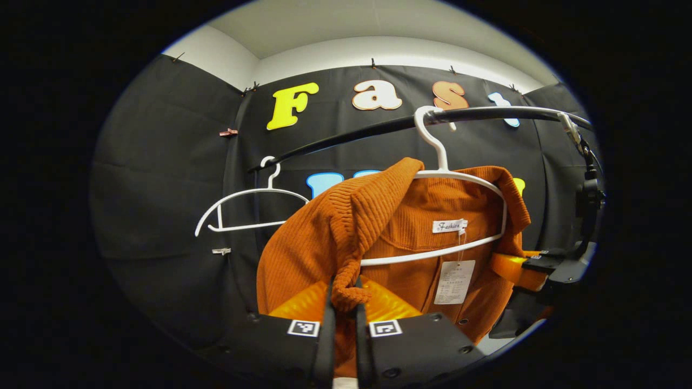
Is the black rail at column 367, row 132 farther from the camera than the orange ribbed jacket at column 303, row 254, or is it the other way around? Tell me briefly.
Answer: The black rail is more distant.
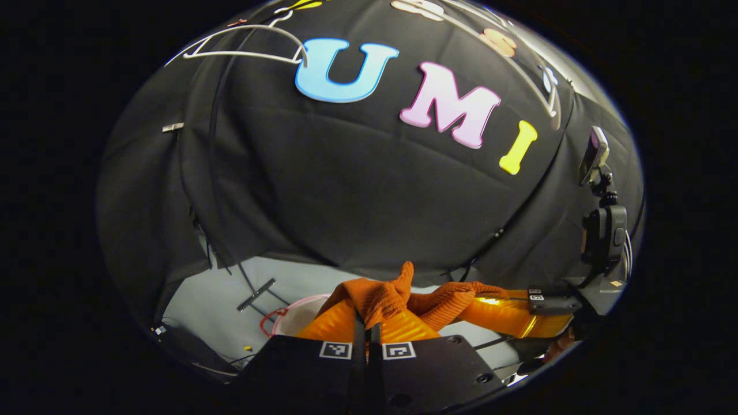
Is the spot at column 281, row 178 farther from the camera than the small strip at column 256, row 294, or is it the other way around? Tell me briefly.
Answer: The small strip at column 256, row 294 is more distant.
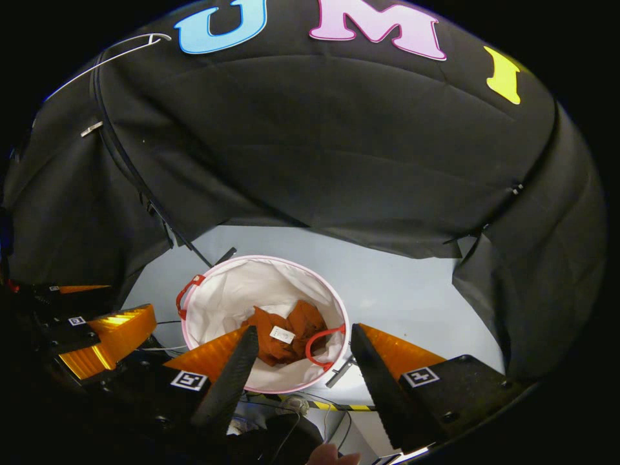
Is the spot at column 456, row 290 farther from the camera than the spot at column 147, row 177, or is it the other way around? Tell me briefly.
Answer: The spot at column 456, row 290 is more distant.
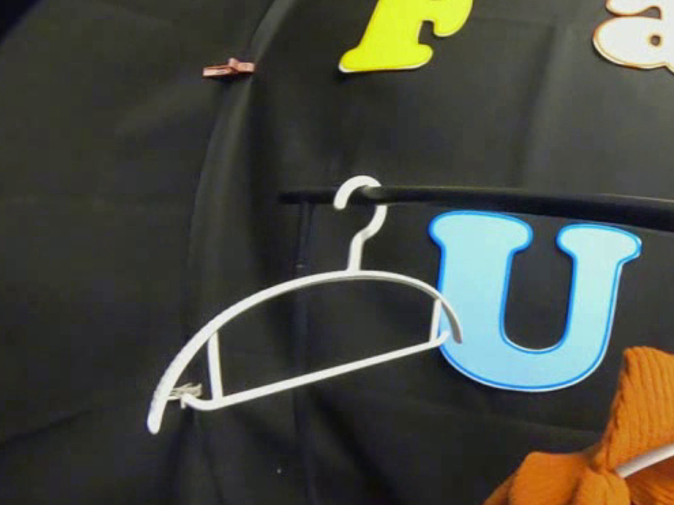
Is the spot at column 332, row 86 farther from the camera than the spot at column 441, row 256, or is it the other way around? Tell me briefly.
Answer: The spot at column 332, row 86 is more distant.
